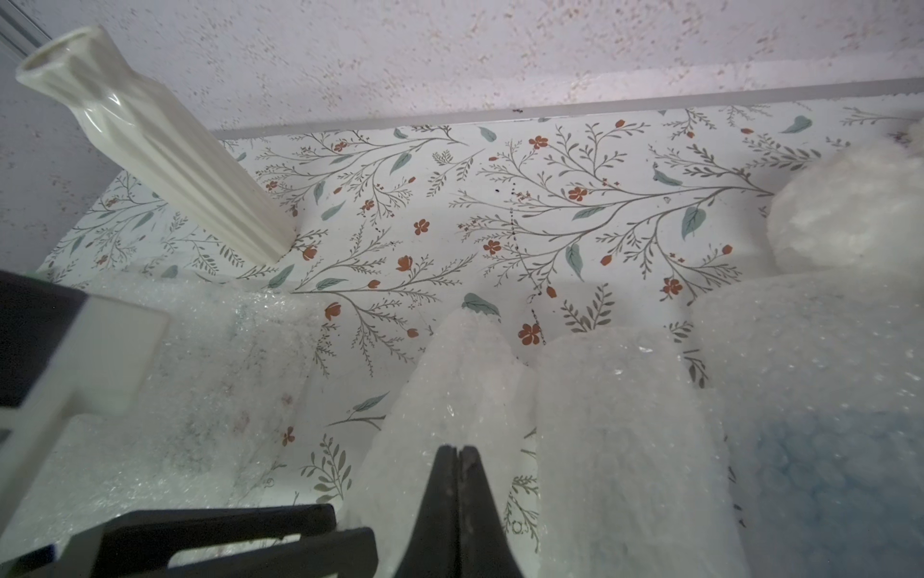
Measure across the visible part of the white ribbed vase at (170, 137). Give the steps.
Physical span ~ 5.7 cm
Edges: (137, 178), (191, 114)
Apparent span = sqrt((191 - 137)**2 + (178 - 114)**2) = 84 px
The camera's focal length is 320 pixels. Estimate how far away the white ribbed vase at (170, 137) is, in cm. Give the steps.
Depth = focal length * physical span / apparent span = 320 * 5.7 / 84 = 21.7 cm
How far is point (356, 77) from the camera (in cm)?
40.8
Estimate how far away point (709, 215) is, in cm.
25.9
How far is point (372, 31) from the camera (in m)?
0.36
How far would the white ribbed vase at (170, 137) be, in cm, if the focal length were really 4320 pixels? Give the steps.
Depth = focal length * physical span / apparent span = 4320 * 5.7 / 84 = 293.1 cm
